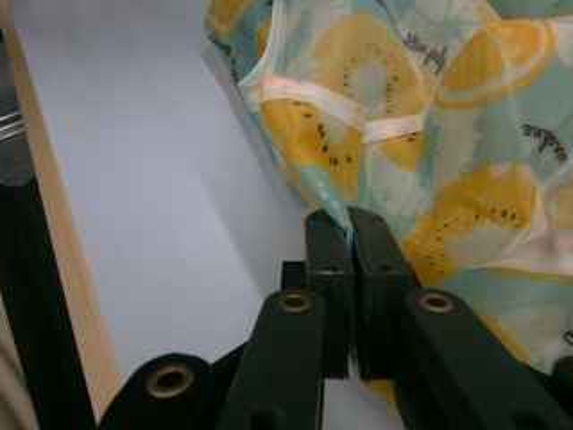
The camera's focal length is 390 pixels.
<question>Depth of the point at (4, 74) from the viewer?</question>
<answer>117.4cm.</answer>
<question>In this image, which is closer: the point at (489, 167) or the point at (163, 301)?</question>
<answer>The point at (489, 167).</answer>
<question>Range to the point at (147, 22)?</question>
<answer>25.7cm.</answer>
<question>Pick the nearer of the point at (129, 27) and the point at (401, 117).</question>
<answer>The point at (401, 117).</answer>
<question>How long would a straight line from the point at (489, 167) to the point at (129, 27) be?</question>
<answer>24.1cm.</answer>
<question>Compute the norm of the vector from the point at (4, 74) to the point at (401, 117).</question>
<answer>138.8cm.</answer>
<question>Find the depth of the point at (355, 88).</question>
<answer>15.6cm.</answer>
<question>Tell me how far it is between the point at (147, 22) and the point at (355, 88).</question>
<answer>17.3cm.</answer>
